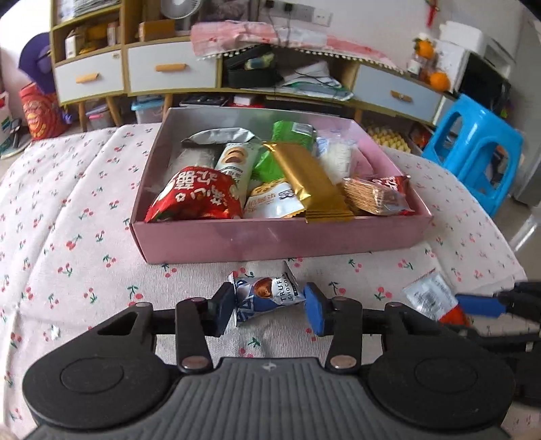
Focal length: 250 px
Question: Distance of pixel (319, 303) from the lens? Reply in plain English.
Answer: 10.3 cm or so.

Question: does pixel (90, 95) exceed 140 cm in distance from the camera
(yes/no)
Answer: no

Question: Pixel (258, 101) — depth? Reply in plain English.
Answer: Roughly 95.5 cm from the viewpoint.

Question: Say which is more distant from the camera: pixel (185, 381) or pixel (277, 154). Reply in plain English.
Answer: Pixel (277, 154) sits farther back.

